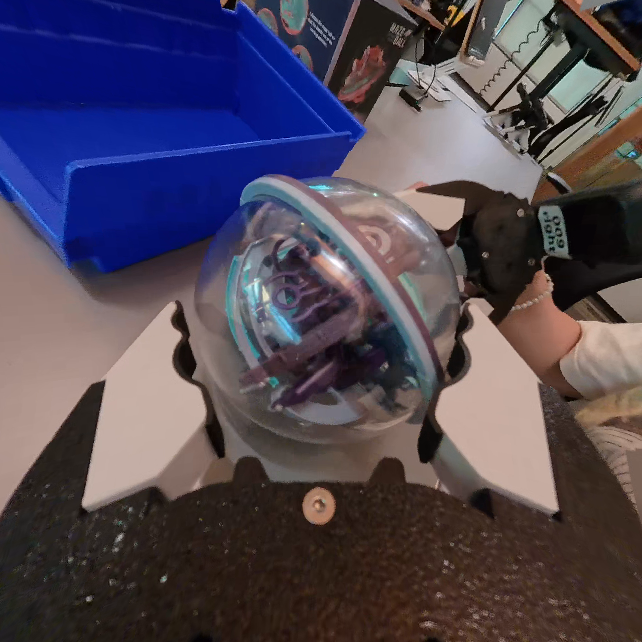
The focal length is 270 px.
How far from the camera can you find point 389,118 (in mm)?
673

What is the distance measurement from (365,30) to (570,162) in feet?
12.79

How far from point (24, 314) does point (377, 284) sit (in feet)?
0.73

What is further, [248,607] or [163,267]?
[163,267]

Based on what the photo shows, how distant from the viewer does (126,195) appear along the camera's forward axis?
156mm

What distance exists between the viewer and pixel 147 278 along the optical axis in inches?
8.61

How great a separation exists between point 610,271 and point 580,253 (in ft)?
3.43

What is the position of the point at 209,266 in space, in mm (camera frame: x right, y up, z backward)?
(-55, 27, -133)

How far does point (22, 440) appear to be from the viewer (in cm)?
14.7

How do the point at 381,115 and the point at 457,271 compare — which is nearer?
the point at 457,271

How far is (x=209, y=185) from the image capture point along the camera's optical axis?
199 millimetres

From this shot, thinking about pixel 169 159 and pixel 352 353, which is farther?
pixel 169 159

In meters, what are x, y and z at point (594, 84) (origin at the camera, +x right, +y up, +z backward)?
(4.944, 4.278, -4.871)

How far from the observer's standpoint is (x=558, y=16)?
1.92 metres

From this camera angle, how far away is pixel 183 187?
0.596ft

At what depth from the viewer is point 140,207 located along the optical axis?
17.2cm

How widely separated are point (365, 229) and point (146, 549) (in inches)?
4.64
